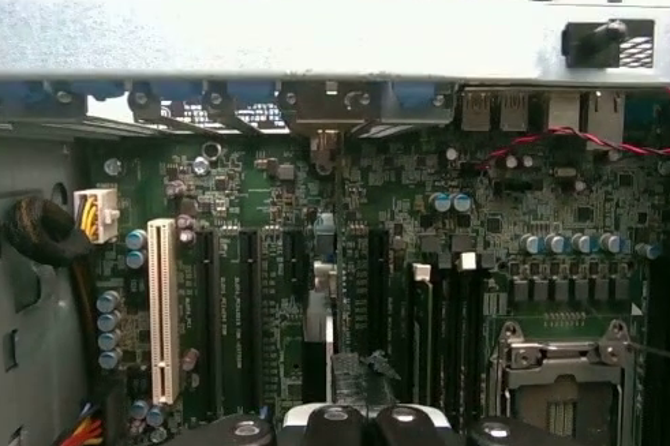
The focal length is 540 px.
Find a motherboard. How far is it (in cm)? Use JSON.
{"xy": [470, 254], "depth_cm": 24.6}
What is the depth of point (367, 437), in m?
0.110
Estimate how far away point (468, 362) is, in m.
0.266
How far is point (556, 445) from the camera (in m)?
0.096
